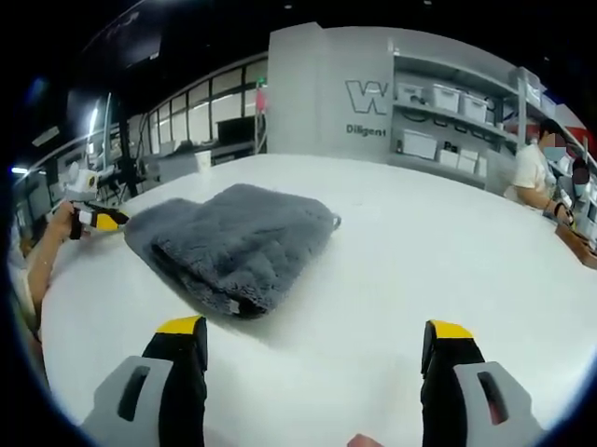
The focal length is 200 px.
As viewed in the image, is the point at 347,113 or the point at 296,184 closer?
the point at 296,184

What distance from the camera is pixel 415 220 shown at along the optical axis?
33.6 centimetres

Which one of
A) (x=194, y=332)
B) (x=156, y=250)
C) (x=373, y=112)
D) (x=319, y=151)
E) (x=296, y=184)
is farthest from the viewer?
(x=319, y=151)

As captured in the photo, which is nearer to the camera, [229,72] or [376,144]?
[376,144]

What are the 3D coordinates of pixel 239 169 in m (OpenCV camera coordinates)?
(-0.273, -0.244, 0.706)

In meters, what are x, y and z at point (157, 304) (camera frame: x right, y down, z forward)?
(-0.163, 0.076, 0.155)

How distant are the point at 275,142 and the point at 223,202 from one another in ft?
8.91

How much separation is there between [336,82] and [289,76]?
0.65 m

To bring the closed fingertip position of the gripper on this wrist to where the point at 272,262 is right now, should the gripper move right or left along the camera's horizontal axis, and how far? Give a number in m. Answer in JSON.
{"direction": "left", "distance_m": 0.040}

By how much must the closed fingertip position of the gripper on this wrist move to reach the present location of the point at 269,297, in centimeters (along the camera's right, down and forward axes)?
(-4.0, -1.0, 0.3)

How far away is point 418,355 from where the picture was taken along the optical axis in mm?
120

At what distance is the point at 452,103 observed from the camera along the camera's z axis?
46.33 inches

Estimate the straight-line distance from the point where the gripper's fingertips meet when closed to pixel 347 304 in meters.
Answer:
0.06

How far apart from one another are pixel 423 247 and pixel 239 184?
0.942ft

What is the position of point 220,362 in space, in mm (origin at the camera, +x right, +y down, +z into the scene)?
(-68, 100, 116)

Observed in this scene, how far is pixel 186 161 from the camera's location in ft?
6.25

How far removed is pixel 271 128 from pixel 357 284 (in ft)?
9.33

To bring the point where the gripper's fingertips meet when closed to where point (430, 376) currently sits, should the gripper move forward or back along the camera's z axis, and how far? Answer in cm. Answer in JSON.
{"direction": "back", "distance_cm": 6.9}

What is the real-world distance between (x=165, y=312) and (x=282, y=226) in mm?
152

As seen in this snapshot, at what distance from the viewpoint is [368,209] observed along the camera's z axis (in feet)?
1.22

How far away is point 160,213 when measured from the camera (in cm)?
31.3

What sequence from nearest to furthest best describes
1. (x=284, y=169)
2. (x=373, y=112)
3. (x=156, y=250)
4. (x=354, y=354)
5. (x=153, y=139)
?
(x=354, y=354), (x=156, y=250), (x=284, y=169), (x=373, y=112), (x=153, y=139)

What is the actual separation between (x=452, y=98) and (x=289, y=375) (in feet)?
7.12

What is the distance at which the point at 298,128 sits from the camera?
2430 millimetres

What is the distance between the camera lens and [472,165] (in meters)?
1.56

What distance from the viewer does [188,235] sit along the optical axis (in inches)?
6.78
